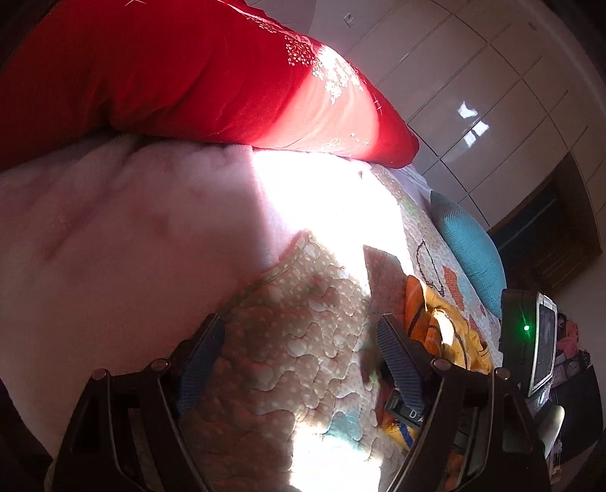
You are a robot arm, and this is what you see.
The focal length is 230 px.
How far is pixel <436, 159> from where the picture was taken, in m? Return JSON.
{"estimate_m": 1.681}
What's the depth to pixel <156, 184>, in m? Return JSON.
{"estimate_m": 0.146}
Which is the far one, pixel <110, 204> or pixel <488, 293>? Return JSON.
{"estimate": "pixel <488, 293>"}
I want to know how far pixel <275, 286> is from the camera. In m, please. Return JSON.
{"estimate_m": 0.156}
